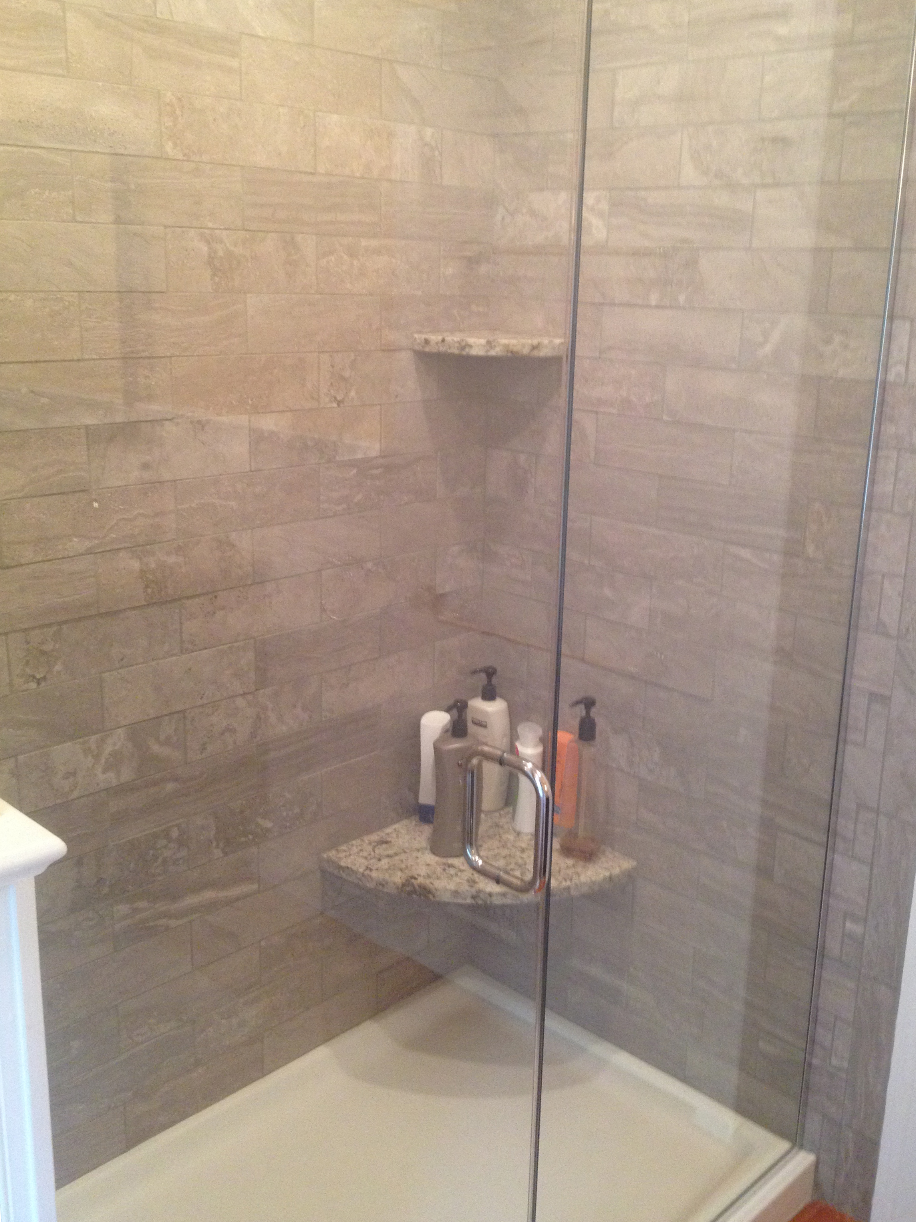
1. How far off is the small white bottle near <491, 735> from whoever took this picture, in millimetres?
It's 2425 mm away.
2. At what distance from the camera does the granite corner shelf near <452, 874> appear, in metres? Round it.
2.44 m, roughly.
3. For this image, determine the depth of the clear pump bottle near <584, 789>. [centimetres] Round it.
Maybe 242 cm.
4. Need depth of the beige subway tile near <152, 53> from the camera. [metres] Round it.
The depth is 2.06 m.
